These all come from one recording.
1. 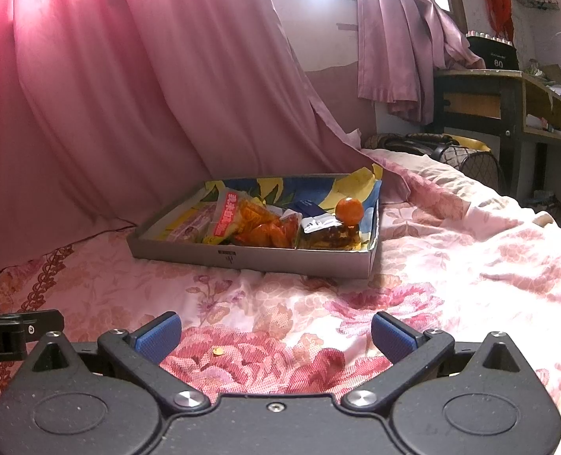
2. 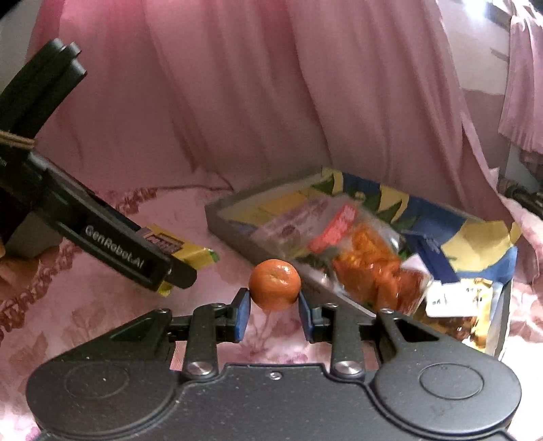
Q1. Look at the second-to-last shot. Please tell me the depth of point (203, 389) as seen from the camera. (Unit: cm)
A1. 20.3

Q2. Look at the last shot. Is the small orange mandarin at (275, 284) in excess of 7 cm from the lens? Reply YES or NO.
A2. YES.

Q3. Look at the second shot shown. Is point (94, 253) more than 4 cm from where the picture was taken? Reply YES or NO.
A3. YES.

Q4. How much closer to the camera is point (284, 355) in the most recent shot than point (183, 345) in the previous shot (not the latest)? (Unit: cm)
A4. 6.9

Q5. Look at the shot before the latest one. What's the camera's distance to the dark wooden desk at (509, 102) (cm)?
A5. 52.7

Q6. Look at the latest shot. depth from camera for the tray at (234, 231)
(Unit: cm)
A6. 27.7

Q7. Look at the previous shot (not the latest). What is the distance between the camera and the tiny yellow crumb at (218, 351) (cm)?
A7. 24.1

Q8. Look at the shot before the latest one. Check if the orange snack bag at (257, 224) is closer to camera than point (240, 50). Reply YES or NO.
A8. YES.

